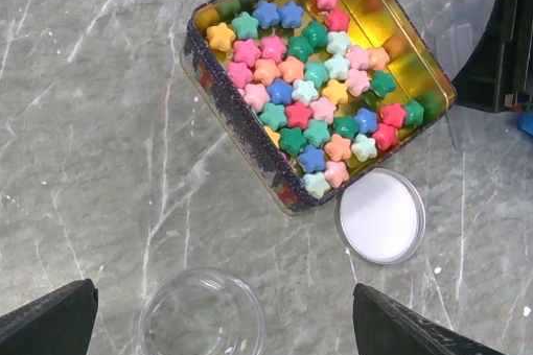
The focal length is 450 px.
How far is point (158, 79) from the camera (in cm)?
36.6
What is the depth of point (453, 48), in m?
0.452
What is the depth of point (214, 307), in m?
0.354
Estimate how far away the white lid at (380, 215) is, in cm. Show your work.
Real size ~ 8.3 cm
Edges: (356, 182), (410, 256)
Size in pixels = sqrt((410 - 356)**2 + (256 - 182)**2) = 92 px
Distance = focal length * real size / size in pixels = 450 * 8.3 / 92 = 40.6 cm
